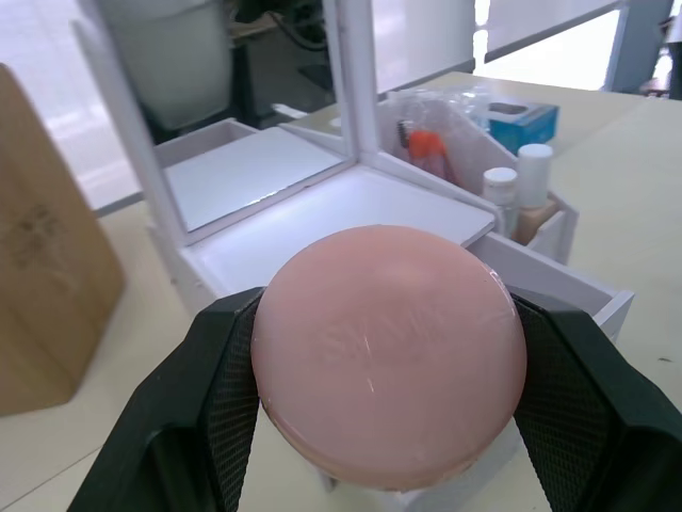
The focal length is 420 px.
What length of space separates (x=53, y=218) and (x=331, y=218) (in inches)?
9.43

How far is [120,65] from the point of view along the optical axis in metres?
0.20

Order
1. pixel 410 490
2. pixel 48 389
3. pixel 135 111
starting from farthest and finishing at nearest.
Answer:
pixel 48 389, pixel 135 111, pixel 410 490

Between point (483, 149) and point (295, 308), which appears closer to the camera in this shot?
point (295, 308)

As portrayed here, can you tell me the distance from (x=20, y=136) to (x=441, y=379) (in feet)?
1.22

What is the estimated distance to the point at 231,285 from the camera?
0.811 ft

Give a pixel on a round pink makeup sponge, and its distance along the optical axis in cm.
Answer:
(388, 351), 7.4 cm

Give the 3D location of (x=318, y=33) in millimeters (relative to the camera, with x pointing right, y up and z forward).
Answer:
(-13, 141, 264)

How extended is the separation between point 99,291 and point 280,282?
0.38 meters

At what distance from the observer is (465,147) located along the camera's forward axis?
0.36 m

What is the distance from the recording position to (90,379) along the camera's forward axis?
0.35 meters

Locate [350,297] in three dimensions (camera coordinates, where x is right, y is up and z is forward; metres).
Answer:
(0.002, -0.008, 0.079)

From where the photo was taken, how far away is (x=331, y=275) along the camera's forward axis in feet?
0.27

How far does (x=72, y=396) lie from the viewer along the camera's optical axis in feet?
1.11

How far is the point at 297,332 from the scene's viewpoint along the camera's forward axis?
0.253 feet

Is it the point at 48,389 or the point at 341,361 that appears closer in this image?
the point at 341,361

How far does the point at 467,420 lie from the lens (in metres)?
0.07

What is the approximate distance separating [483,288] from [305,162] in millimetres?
249
